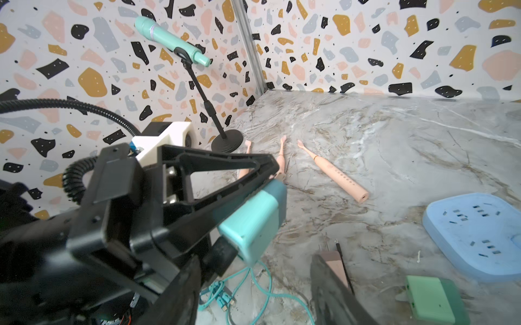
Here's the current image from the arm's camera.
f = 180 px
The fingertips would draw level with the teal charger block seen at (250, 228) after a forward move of 11 mm.
